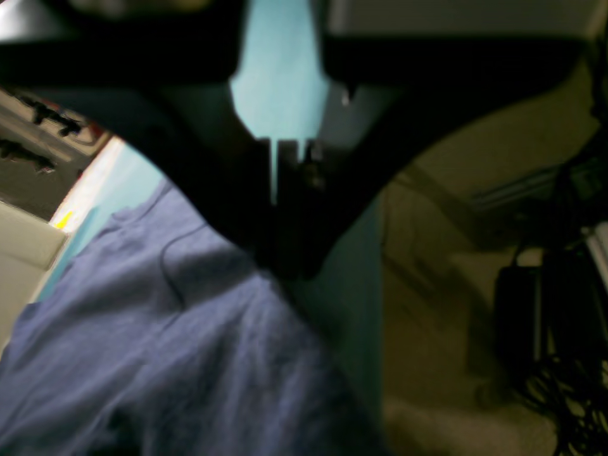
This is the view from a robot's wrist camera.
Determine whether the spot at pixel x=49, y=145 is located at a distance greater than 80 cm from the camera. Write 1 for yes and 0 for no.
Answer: 1
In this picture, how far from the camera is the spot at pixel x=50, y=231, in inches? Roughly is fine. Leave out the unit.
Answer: 28
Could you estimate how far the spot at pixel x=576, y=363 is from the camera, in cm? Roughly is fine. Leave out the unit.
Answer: 52
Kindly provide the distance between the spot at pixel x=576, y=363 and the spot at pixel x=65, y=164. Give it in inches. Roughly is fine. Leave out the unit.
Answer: 76
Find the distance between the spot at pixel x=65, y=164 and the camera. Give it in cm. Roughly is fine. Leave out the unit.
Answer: 158
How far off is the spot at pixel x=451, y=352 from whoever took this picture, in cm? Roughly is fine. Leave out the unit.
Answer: 65
